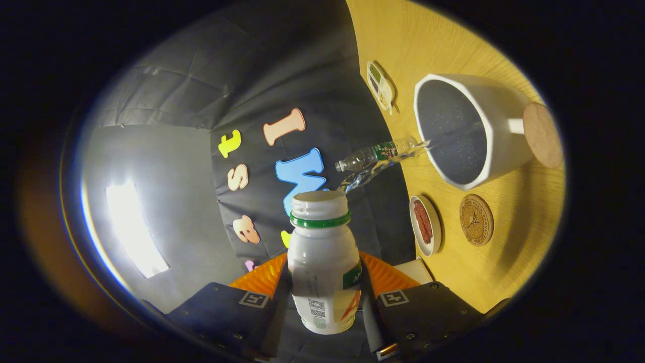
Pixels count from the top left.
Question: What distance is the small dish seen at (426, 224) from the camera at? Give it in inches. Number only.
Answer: 14.8

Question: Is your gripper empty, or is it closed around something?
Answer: My gripper is closed around a white bottle.

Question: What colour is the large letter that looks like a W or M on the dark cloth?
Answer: Blue

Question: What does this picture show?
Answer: A wide-angle view shows a gripper holding a bottle near a wooden surface with a mug, a small dish and a round coaster, beside a dark cloth with colourful letters on it.

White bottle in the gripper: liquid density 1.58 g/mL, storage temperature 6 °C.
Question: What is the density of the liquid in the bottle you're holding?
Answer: 1.58 g/mL

